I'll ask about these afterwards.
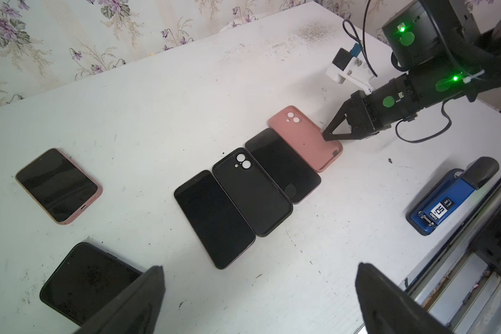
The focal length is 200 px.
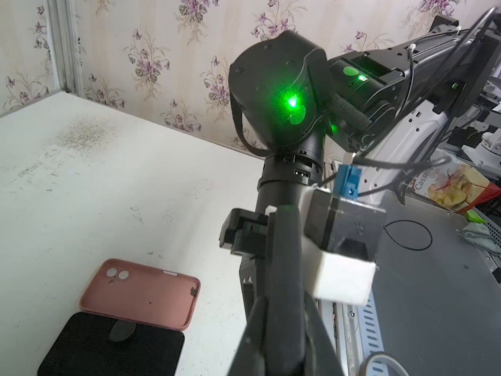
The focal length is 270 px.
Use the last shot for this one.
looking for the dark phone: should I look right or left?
left
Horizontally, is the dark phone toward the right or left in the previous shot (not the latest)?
left
